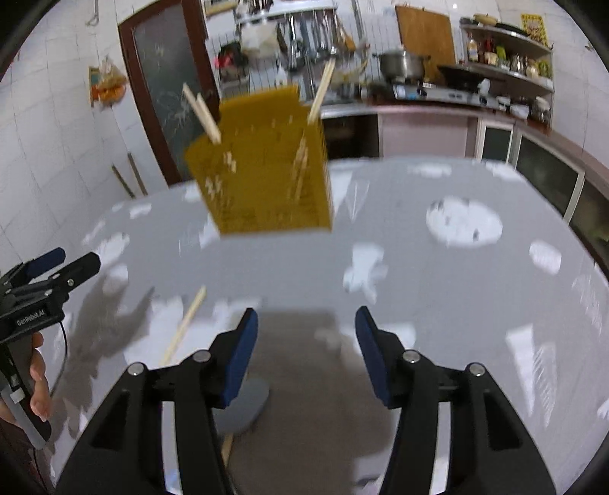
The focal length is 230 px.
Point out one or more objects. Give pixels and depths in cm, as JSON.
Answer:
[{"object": "yellow perforated utensil holder", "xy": [263, 168], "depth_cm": 23.0}, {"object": "pot", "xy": [404, 65], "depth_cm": 80.9}, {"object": "loose chopstick", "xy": [185, 326], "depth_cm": 20.1}]

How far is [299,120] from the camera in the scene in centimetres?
25.7

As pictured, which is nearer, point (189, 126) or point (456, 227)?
point (456, 227)

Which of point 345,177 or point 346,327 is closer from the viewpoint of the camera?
point 346,327

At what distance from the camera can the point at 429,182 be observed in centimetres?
31.0

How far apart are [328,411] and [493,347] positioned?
0.459ft

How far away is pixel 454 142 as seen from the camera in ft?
3.179

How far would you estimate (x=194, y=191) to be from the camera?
0.420 m

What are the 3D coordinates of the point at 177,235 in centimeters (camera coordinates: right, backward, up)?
(-19.8, -32.4, 2.2)

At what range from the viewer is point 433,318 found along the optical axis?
0.168 meters

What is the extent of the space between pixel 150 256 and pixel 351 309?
29.8cm

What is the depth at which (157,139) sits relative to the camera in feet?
4.383

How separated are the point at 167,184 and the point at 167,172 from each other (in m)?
0.109

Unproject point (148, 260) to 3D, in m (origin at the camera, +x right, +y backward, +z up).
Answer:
(-0.233, -0.294, -0.015)

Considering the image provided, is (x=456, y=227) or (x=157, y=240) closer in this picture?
(x=456, y=227)

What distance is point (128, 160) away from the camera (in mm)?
1334

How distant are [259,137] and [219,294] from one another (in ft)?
0.531

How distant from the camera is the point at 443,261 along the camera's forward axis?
0.679ft
